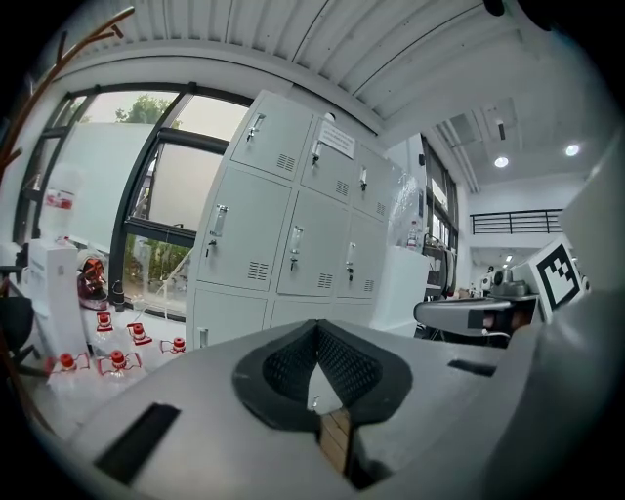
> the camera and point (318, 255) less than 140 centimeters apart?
yes
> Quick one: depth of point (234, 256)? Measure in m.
0.476 meters
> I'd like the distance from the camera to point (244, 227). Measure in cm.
48.8 centimeters
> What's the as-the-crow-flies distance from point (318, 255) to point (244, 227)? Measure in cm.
31.5 centimeters
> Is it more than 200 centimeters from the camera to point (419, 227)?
no
